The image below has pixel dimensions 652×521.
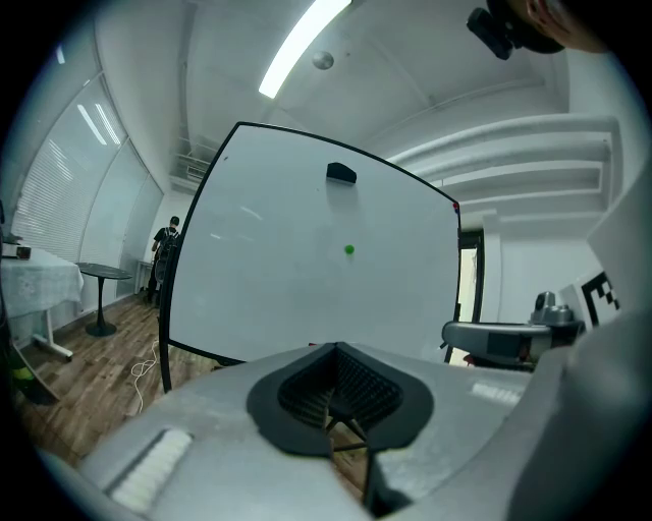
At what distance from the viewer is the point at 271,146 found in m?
0.49

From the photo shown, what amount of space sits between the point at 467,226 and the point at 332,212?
124.7cm

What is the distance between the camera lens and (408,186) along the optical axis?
2.060ft

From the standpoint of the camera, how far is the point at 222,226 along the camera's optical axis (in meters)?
0.43

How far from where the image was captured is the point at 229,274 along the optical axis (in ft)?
1.41

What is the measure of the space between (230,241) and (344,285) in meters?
0.40

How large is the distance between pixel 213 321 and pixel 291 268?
310mm

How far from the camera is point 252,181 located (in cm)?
46.8

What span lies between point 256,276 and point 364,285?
1.190ft

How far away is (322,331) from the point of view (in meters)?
0.49

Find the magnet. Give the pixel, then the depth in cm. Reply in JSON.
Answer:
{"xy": [348, 249], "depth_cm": 53.1}

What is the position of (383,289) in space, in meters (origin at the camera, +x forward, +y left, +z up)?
(0.551, -0.202, -0.097)

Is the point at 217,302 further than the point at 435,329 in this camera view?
No

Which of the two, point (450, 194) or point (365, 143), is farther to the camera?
point (365, 143)

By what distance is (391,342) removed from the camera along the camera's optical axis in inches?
21.46

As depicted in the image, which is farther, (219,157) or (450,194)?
(450,194)

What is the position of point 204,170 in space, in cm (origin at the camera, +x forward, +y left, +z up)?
(280.9, 307.2, 229.7)

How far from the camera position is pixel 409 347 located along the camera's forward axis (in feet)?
1.85
